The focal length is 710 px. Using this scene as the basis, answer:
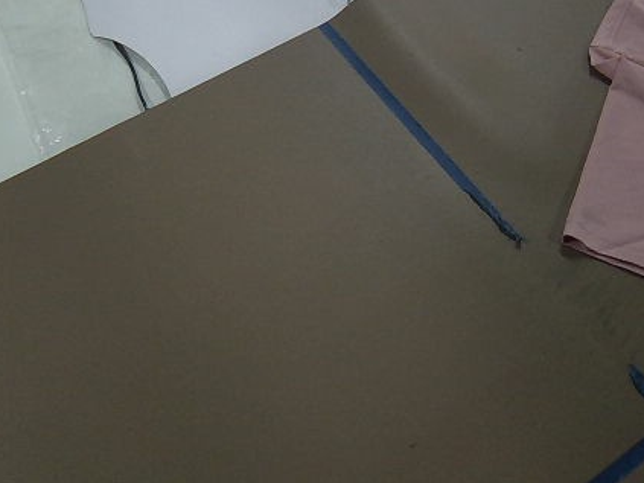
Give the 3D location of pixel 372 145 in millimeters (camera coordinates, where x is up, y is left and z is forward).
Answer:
(74, -39, 541)

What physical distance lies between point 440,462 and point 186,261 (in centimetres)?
21.6

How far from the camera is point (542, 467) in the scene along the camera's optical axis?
1.429 feet

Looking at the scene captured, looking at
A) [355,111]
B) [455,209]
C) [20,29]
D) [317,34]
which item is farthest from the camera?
[20,29]

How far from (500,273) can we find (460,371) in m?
0.076

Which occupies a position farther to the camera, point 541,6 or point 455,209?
point 541,6

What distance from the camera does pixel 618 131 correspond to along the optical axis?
0.540 metres

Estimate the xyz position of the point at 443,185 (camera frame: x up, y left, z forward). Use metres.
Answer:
(0.042, -0.091, 0.524)

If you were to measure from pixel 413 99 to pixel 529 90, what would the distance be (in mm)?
94

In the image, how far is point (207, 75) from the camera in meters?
0.699

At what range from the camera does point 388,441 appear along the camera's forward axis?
445 millimetres

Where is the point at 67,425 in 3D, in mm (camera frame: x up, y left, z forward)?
(-115, 159, 454)

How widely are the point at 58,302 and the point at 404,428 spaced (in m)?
0.247

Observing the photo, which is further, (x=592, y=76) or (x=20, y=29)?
(x=20, y=29)

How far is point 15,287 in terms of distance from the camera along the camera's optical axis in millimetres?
496

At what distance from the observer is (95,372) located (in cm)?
46.9

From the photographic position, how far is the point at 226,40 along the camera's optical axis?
0.722m

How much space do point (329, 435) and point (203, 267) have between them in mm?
144

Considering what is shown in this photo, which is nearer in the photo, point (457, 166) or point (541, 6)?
point (457, 166)

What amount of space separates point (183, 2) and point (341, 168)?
336mm

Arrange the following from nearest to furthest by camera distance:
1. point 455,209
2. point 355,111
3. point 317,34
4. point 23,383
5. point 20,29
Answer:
point 23,383, point 455,209, point 355,111, point 317,34, point 20,29

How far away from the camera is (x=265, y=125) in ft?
1.808

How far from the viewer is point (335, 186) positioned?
20.70 inches
